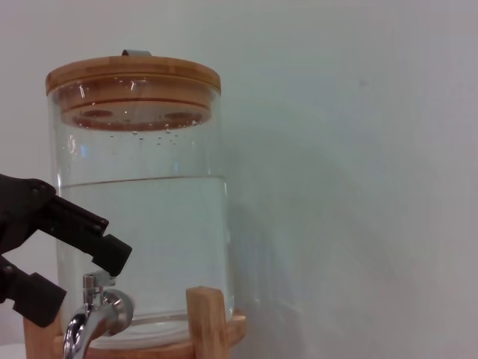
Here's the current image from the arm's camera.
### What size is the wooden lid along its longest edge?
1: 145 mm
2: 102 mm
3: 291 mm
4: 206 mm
1

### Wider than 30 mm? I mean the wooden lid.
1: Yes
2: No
1

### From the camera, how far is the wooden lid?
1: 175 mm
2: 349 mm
2

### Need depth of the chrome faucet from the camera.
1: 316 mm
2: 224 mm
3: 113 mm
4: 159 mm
1

